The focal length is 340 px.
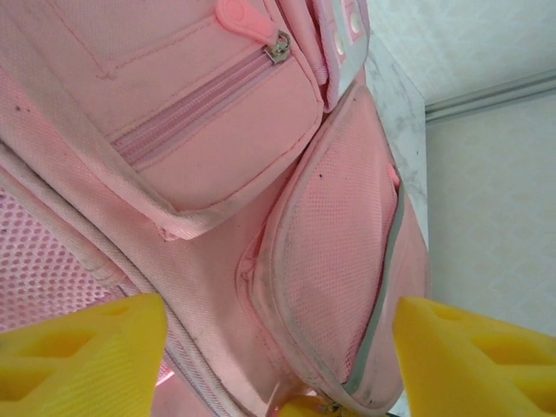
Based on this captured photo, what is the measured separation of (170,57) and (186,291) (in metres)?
0.086

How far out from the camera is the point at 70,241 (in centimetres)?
10.8

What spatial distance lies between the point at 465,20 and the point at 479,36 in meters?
0.051

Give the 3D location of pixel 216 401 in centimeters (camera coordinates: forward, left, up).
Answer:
(15.2, 2.7, -8.8)

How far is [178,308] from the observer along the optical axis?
12.7 centimetres

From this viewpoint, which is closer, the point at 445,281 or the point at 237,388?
the point at 237,388

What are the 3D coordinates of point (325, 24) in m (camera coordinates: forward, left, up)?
(0.184, -0.026, 0.099)

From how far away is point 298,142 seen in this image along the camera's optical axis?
0.165 m

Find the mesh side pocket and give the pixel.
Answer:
[334, 261]

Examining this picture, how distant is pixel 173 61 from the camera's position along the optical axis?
0.403 feet

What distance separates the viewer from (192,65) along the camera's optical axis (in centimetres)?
12.8

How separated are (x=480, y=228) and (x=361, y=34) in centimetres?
54.5

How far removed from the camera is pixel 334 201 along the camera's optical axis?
0.183m

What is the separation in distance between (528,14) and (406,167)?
280 millimetres

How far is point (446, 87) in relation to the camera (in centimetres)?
69.4

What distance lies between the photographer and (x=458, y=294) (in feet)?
2.132

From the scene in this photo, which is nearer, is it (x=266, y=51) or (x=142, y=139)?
(x=142, y=139)
